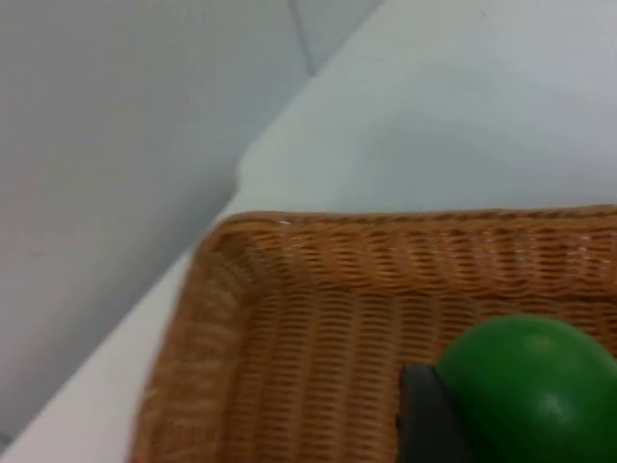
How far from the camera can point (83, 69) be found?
40.2 centimetres

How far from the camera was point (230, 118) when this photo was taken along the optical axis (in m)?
0.535

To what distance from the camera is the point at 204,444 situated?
0.358 meters

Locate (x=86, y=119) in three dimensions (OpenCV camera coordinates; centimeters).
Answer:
(-15.9, -8.7, 42.0)

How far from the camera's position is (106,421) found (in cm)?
40.5

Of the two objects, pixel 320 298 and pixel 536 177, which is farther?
pixel 536 177

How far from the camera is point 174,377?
1.185ft

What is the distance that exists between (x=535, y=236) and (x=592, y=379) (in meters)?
0.260

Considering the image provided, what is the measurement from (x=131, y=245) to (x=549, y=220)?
333mm

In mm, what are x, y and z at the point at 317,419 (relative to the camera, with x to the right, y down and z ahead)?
(3, 106, 355)

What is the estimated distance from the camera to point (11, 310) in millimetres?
441

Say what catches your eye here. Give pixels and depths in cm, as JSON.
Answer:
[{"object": "green ball", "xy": [525, 391], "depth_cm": 11.1}]

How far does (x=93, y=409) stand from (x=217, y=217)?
0.598 feet

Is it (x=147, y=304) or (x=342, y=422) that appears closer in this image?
(x=342, y=422)

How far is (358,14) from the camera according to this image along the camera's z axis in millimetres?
617

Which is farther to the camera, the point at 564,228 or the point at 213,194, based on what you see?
the point at 213,194

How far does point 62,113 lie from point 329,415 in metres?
0.267

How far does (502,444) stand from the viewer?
11.1 centimetres
